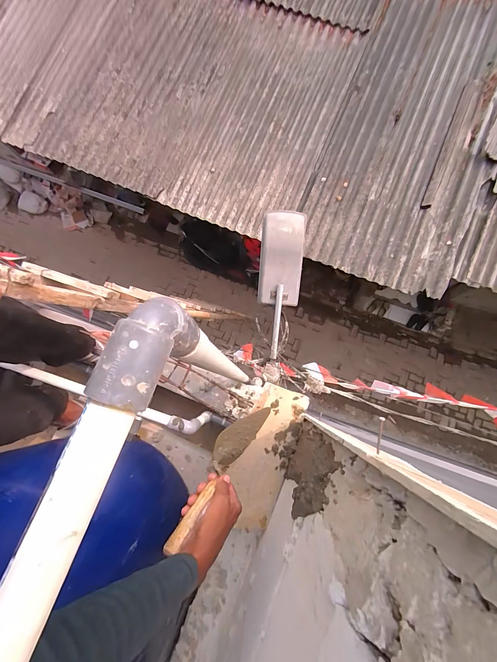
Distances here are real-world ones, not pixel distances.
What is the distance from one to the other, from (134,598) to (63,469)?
311 millimetres

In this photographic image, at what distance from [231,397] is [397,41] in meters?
2.511

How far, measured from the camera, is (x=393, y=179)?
5.911ft

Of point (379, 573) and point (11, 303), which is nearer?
point (379, 573)

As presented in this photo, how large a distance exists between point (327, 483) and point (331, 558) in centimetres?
11.4

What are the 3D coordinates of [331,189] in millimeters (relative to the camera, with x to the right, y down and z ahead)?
(555, -937, 1845)

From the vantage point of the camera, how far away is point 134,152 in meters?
1.967

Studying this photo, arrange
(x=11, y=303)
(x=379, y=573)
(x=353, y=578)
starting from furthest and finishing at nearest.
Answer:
(x=11, y=303), (x=353, y=578), (x=379, y=573)

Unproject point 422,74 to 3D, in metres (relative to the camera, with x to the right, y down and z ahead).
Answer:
(1.121, -1.646, 1.757)

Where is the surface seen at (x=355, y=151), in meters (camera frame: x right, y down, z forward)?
(0.715, -1.196, 1.843)

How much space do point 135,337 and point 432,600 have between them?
22.8cm

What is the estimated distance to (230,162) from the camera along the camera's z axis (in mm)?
1917

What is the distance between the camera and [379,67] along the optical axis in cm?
178.4

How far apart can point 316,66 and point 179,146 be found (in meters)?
1.191

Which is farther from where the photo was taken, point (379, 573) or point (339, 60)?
point (339, 60)

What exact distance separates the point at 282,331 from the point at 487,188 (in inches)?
67.53

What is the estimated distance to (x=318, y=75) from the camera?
201.6 cm

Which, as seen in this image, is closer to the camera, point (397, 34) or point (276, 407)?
point (276, 407)

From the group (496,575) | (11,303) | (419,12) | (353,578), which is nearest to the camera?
(496,575)

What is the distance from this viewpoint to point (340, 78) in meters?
1.937

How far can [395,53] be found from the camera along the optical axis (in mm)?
1838

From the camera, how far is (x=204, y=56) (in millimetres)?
2085

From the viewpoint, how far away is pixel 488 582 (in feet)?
0.470
